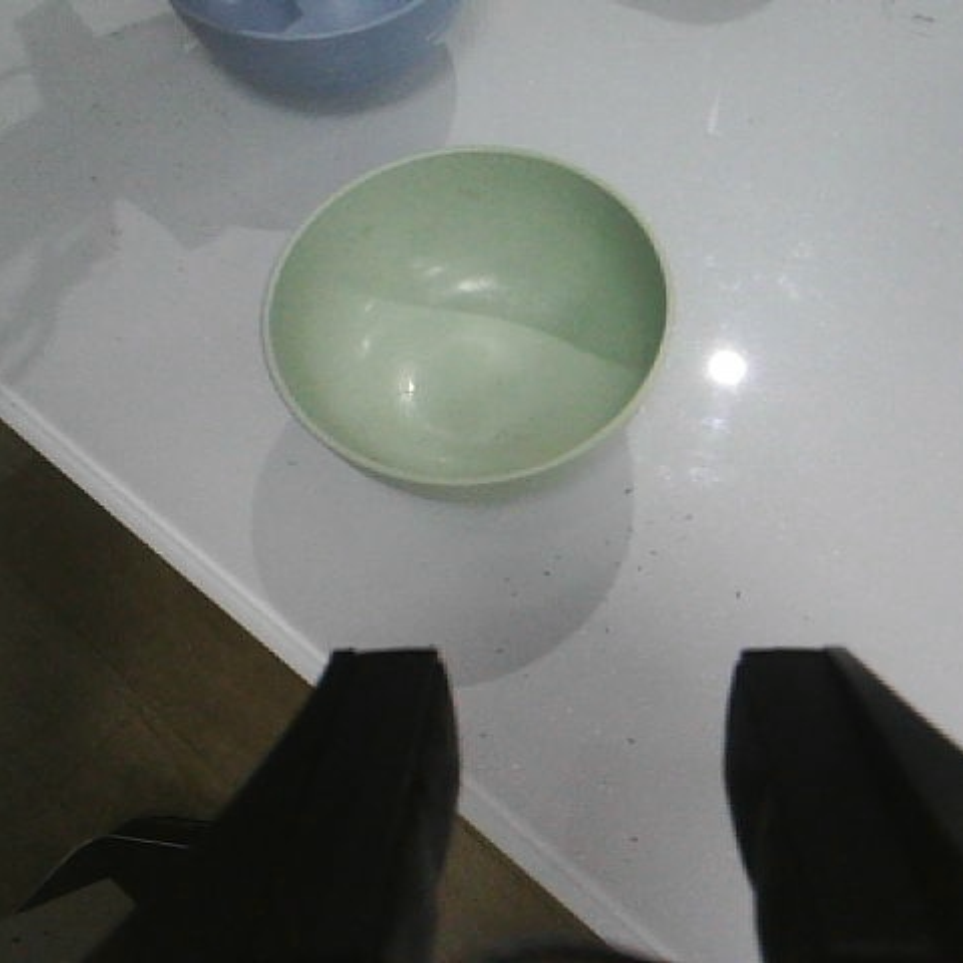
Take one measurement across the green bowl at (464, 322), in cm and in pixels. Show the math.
Physical size ≈ 12.8 cm
Opposite edges: (265, 316), (665, 316)
Apparent size = 665 - 265 = 400 px
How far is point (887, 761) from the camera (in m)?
0.090
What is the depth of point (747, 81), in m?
0.451
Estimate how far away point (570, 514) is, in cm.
35.4
